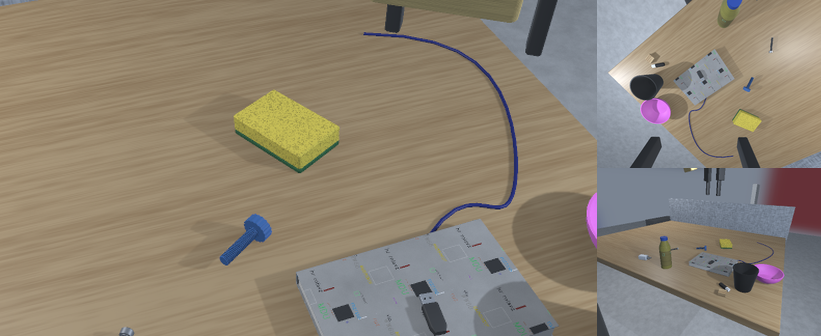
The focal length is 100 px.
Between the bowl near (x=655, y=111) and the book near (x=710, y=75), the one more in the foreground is the book.
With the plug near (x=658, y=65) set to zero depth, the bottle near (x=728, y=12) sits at -14 centimetres.
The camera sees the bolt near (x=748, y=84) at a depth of 39 centimetres.
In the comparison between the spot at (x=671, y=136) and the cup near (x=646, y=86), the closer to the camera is the cup near (x=646, y=86).
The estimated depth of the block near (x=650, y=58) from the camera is 36 centimetres.
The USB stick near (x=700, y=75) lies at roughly 37 centimetres from the camera.
